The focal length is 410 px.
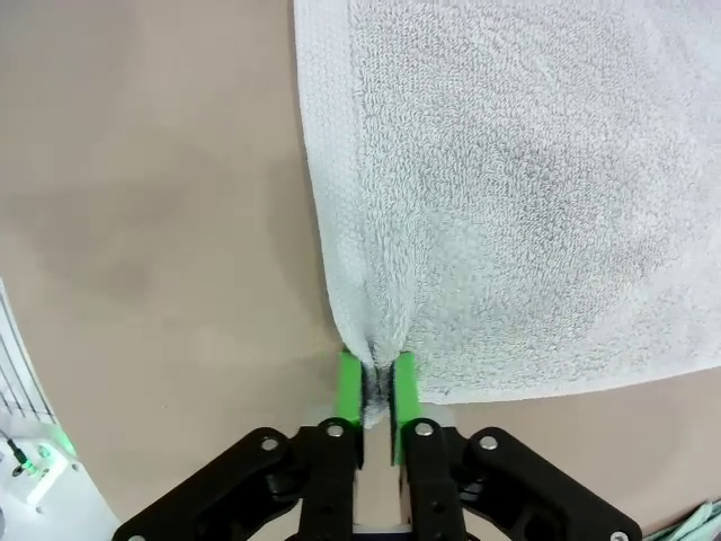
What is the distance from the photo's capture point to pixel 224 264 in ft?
0.455

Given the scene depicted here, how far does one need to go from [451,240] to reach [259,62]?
0.087 m

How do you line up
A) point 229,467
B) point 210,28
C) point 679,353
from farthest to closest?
point 679,353, point 210,28, point 229,467

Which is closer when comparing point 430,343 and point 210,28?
point 210,28

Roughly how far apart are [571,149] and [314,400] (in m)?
0.138

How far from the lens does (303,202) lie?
0.131m

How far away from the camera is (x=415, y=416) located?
0.113 m

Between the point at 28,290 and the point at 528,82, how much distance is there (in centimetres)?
22.2

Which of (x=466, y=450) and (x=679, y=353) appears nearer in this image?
(x=466, y=450)

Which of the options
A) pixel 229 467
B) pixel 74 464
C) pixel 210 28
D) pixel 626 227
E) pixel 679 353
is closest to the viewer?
pixel 229 467

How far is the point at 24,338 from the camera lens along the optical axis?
15.2cm

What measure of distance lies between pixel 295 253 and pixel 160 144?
61mm

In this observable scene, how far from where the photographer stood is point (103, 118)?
0.383 feet

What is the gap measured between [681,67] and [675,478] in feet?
0.856

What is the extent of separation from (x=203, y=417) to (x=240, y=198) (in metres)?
0.101

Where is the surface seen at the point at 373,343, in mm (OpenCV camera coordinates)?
(4, 22, 143)

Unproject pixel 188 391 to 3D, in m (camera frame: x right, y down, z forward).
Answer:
(-0.075, 0.048, 0.161)

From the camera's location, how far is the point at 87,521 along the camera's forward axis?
0.328m

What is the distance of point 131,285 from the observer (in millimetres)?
142

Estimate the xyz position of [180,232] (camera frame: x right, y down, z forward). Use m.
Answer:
(-0.065, -0.017, 0.134)

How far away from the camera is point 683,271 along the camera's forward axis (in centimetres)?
13.9

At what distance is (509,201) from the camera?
0.430 feet
